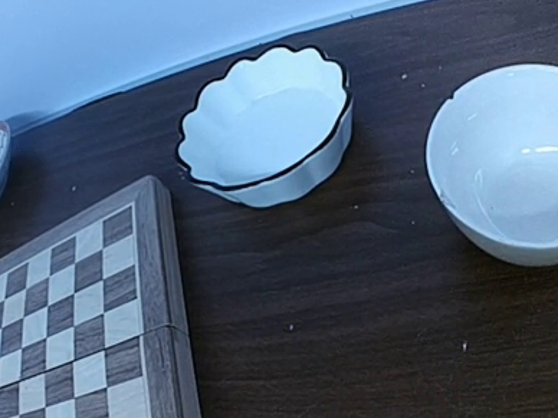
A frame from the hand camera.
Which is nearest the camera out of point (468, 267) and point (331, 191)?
Point (468, 267).
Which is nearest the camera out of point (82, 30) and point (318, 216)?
Point (318, 216).
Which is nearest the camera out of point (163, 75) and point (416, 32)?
Point (416, 32).
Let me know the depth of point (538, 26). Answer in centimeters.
~34.5 cm.
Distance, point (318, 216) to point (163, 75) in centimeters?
~30.2 cm.
